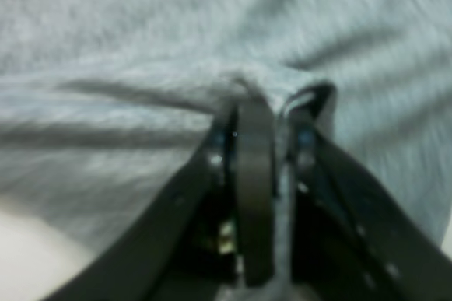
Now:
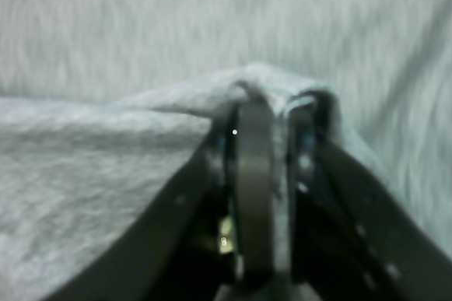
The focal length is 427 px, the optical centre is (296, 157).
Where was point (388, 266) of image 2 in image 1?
on the gripper
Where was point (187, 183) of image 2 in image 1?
on the gripper
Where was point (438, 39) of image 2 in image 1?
out of view
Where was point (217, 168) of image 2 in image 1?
on the gripper
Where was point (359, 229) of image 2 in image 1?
on the gripper
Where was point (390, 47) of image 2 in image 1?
out of view
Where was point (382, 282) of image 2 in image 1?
on the gripper
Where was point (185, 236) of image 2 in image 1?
on the gripper
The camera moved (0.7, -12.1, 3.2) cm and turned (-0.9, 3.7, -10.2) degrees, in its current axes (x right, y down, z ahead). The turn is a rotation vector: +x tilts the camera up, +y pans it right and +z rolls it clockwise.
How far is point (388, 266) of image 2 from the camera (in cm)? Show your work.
In image 1: it moves with the camera, so can't triangulate
Estimated depth ≈ 6.6 cm
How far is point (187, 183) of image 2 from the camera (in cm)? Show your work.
In image 1: it moves with the camera, so can't triangulate
Estimated depth ≈ 8.7 cm
